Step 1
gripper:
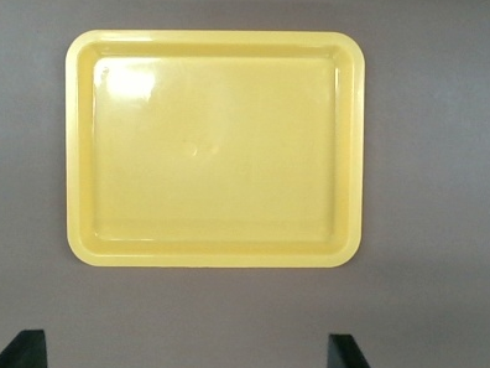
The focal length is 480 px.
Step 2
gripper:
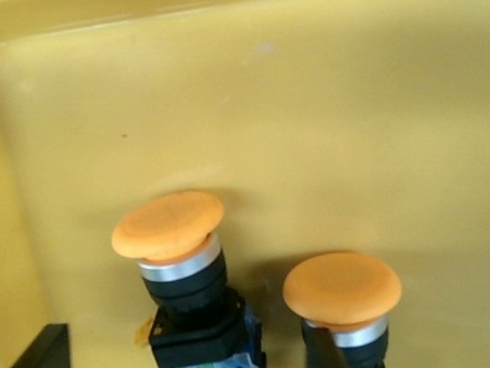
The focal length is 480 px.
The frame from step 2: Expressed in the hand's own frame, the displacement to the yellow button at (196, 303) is 0.002 meters to the right, 0.015 meters up and 0.002 meters back.
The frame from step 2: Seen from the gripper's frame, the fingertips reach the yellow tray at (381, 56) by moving 0.063 meters to the right, 0.097 meters up and 0.006 meters forward.
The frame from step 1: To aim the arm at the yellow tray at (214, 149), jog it 0.004 meters to the right and 0.036 meters up.
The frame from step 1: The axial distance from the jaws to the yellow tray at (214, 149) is 0.408 meters.
